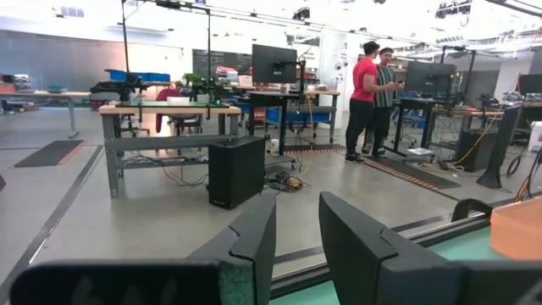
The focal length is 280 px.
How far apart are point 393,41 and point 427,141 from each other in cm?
213.2

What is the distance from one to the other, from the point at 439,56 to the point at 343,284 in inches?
243.60

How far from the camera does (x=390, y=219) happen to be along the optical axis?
2332 mm

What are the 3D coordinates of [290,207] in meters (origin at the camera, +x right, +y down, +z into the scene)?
(0.156, 0.469, 2.458)

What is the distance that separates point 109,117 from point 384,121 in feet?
10.874

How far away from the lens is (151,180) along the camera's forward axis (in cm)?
290.9

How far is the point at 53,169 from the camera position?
10.194 ft

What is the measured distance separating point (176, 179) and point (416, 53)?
4.829 m

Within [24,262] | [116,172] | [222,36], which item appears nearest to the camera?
[24,262]

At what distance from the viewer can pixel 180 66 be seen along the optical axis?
4.568 meters

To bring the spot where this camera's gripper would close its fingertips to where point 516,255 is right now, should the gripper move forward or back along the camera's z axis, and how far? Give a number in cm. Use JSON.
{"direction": "forward", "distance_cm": 32.6}

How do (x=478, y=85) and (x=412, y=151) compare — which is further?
(x=478, y=85)

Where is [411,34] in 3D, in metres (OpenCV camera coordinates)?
(2.487, -2.188, 4.914)

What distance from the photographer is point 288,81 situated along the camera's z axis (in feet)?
8.821

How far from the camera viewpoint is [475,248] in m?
0.464

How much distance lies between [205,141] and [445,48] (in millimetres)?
4792

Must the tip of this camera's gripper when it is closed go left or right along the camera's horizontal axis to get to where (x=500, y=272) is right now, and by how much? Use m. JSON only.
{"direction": "right", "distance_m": 0.019}

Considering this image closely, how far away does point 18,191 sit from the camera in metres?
2.532

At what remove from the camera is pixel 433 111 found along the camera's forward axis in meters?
3.761

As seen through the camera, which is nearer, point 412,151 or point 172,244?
point 172,244

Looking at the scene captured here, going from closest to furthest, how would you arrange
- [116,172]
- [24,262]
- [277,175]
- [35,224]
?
1. [24,262]
2. [35,224]
3. [116,172]
4. [277,175]

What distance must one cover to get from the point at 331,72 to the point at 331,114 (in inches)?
35.83

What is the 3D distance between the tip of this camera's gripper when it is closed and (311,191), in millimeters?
2774

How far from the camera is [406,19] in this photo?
15.912 ft

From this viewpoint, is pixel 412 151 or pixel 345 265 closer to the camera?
pixel 345 265

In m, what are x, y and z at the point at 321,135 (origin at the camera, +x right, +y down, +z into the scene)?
(0.898, -0.382, 5.152)

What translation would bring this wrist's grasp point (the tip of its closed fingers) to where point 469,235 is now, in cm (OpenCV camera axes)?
(35.1, 12.9, 39.1)
